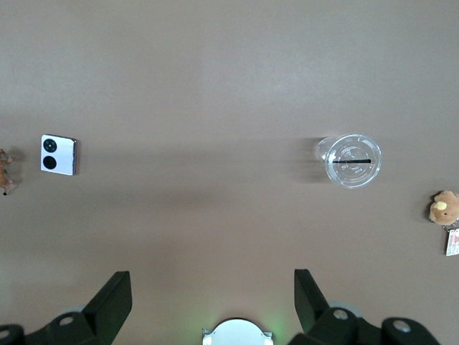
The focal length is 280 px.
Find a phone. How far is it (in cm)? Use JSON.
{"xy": [58, 154], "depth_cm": 63.0}
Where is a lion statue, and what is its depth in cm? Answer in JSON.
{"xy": [2, 178], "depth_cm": 64.2}
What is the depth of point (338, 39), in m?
0.573
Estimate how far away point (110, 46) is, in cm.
59.1
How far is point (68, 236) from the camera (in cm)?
69.6
